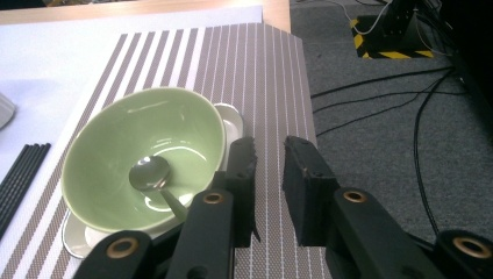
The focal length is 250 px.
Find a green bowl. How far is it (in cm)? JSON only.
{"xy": [163, 122], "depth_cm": 23.8}
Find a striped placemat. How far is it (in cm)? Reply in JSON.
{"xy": [235, 62], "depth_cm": 32.8}
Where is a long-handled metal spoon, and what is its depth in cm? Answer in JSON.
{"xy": [149, 172], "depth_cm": 21.9}
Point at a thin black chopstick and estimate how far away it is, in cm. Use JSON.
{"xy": [15, 183], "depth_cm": 25.8}
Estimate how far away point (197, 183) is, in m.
0.23
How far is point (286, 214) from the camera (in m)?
0.22
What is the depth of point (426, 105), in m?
1.06
